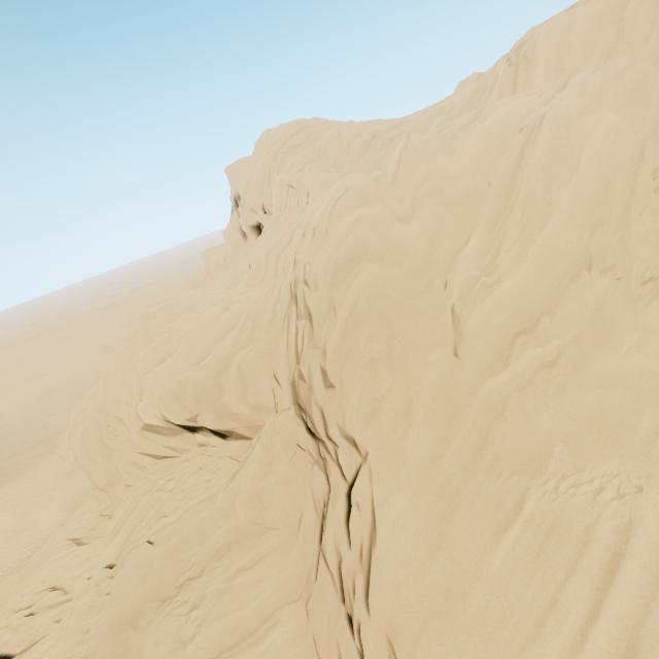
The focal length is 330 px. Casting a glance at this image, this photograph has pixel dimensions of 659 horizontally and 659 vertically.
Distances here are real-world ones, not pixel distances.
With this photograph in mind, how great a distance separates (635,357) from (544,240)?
399 cm

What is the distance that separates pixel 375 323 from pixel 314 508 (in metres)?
7.24

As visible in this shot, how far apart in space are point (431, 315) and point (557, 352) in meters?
3.35

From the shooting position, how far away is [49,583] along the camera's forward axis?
50.6ft

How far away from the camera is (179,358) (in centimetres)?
1369

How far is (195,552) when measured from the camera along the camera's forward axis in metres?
11.8

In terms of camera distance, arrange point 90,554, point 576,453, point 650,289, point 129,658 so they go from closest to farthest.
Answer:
point 576,453, point 129,658, point 650,289, point 90,554

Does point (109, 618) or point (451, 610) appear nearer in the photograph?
point (451, 610)

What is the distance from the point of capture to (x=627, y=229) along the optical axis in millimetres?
10672

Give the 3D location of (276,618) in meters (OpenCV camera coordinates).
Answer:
(-1.64, 8.91, 10.16)

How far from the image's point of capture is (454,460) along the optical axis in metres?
7.91

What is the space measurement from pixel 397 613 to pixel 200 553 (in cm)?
795

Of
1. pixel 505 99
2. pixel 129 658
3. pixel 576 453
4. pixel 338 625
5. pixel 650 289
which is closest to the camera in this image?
pixel 576 453

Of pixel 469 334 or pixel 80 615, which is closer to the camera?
pixel 469 334

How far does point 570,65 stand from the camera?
13648 mm

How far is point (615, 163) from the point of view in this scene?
1067 cm

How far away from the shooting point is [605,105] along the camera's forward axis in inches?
466

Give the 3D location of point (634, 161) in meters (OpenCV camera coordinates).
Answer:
(9.94, -5.48, 10.73)

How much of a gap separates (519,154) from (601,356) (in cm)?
702

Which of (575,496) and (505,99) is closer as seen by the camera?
(575,496)

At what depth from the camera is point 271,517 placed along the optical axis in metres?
12.0

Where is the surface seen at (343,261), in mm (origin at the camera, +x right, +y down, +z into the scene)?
(382, -1882, 9055)

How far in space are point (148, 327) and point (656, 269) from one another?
19.6 meters
